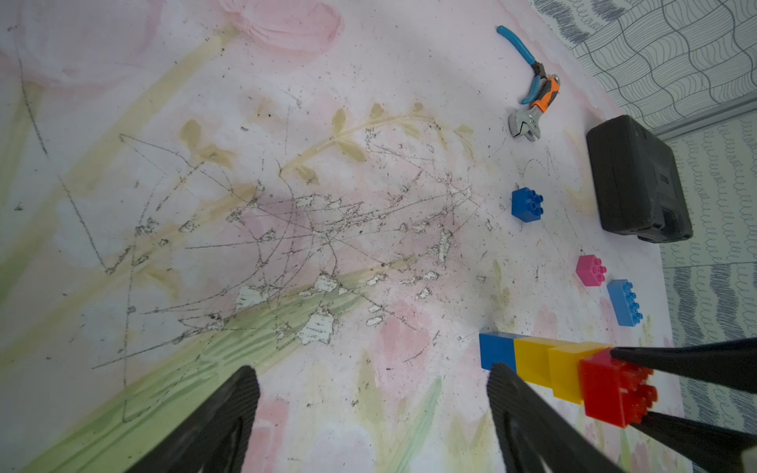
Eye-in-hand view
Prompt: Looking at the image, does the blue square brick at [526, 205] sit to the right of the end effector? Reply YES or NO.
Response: YES

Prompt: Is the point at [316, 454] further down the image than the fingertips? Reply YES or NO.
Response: YES

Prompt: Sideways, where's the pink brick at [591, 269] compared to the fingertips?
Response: Right: 31.7 cm

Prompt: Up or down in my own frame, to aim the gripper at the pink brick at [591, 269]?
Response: Down

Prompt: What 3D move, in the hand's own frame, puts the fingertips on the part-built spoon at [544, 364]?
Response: Right: 13.8 cm, down: 9.9 cm, forward: 8.3 cm

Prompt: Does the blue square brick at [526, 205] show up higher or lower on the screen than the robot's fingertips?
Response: Higher

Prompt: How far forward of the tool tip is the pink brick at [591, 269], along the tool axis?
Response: 25.6 cm

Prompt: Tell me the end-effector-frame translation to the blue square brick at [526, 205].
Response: Right: 19.1 cm, down: 3.5 cm, forward: 24.5 cm

